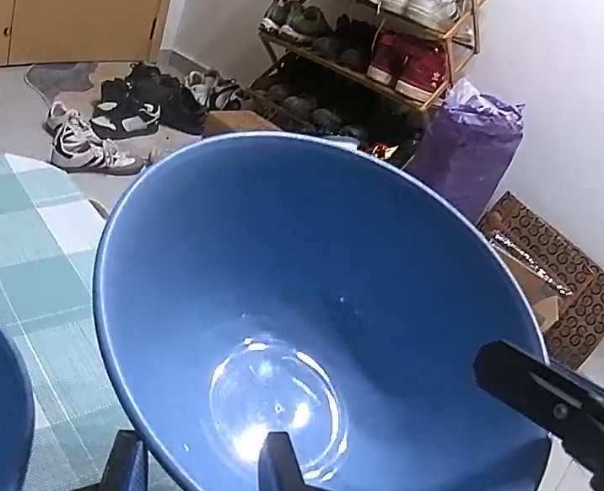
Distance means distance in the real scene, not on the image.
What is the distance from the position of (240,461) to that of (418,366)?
3.58 inches

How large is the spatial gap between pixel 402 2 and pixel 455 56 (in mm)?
309

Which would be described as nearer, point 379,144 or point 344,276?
point 344,276

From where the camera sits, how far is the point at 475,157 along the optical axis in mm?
1677

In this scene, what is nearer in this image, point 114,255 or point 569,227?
point 114,255

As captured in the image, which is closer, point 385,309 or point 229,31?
point 385,309

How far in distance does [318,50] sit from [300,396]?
76.46 inches

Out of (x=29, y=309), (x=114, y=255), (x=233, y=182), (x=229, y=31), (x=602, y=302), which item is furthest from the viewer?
(x=229, y=31)

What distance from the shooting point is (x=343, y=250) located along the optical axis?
0.780 feet

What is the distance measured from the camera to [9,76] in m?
2.398

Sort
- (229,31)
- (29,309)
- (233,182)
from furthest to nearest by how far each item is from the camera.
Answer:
(229,31)
(29,309)
(233,182)

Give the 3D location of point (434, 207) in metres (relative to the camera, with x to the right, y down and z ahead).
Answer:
(0.063, -0.019, 0.242)

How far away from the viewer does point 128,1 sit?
9.171ft

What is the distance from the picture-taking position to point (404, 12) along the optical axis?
164.0 centimetres

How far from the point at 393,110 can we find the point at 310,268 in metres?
1.886

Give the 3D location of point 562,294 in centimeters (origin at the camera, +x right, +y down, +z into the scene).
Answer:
(99.5, 15.3, 177.1)

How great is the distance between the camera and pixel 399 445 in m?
0.204

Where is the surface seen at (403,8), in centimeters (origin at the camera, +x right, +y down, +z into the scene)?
(38.0, -81.8, 163.9)

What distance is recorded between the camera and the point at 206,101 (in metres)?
2.304

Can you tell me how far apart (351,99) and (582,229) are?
105.1 cm

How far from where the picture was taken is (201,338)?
19.7 centimetres

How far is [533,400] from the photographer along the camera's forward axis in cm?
16.4

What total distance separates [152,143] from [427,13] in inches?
45.82
